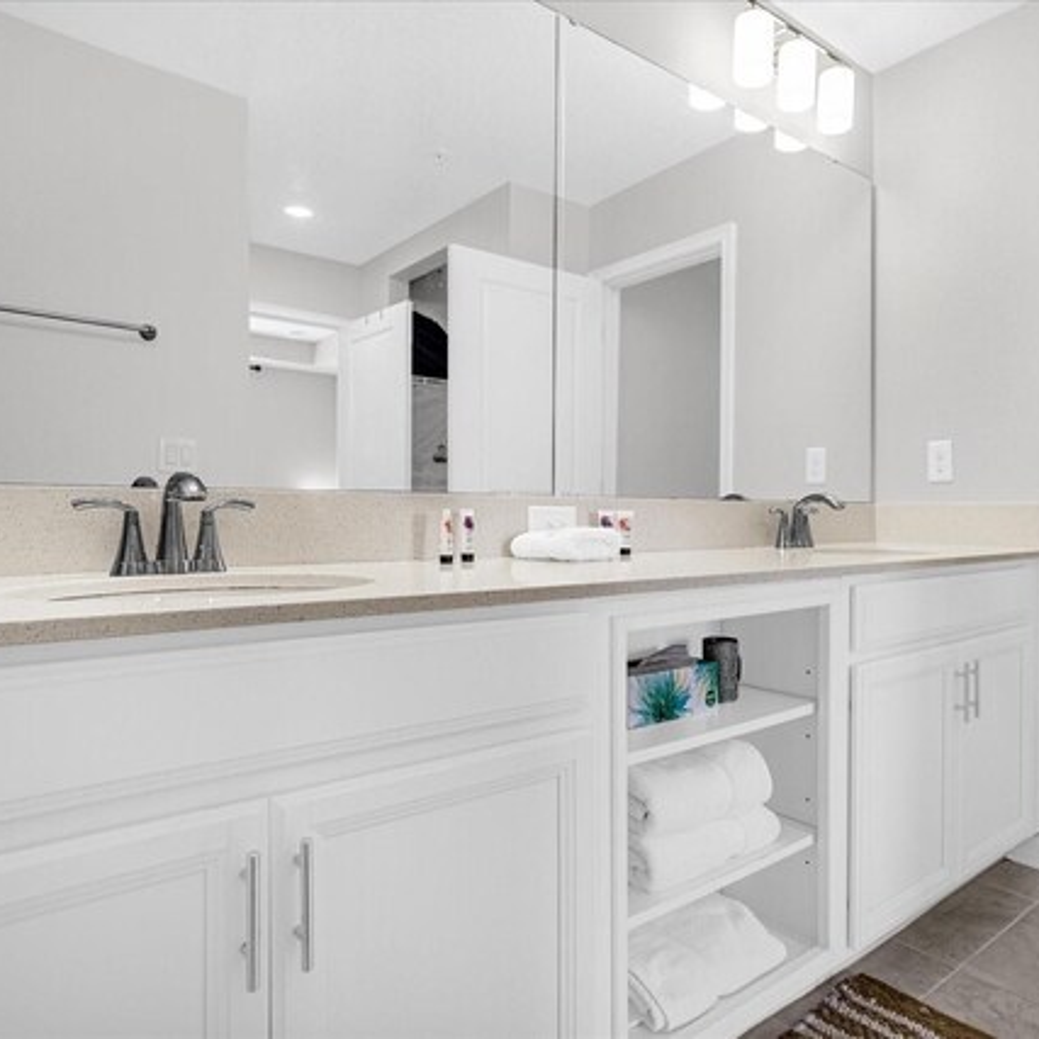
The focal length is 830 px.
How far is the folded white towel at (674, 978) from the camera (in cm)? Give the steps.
Opposite edges: (667, 931), (667, 1031)
Physical size ≈ 16.3 cm
Size in the image = 1031 - 931 = 100 px
Distance = focal length × physical size / size in the image = 830 × 16.3 / 100 = 135.3 cm
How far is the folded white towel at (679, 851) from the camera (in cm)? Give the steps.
Opposite edges: (628, 863), (741, 848)
Physical size ≈ 18.8 cm
Size in the image = √((741 - 628)² + (863 - 848)²) = 114 px
Distance = focal length × physical size / size in the image = 830 × 18.8 / 114 = 136.9 cm
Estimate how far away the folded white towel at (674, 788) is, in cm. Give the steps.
Opposite edges: (628, 793), (732, 793)
Physical size ≈ 17.5 cm
Size in the image = 732 - 628 = 104 px
Distance = focal length × physical size / size in the image = 830 × 17.5 / 104 = 139.7 cm
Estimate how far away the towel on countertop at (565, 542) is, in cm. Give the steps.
Opposite edges: (509, 544), (620, 544)
Physical size ≈ 20.7 cm
Size in the image = 620 - 509 = 111 px
Distance = focal length × physical size / size in the image = 830 × 20.7 / 111 = 154.8 cm
